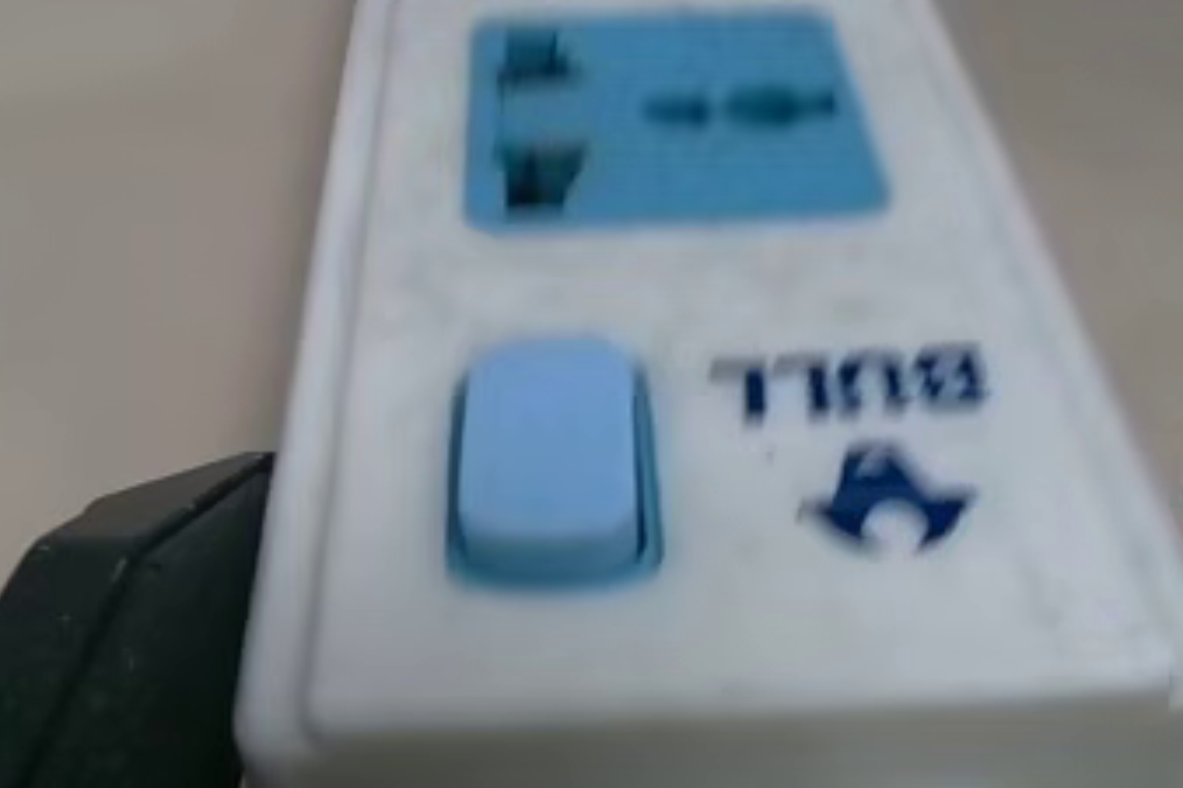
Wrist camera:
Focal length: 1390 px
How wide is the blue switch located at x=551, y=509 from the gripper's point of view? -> 12 mm
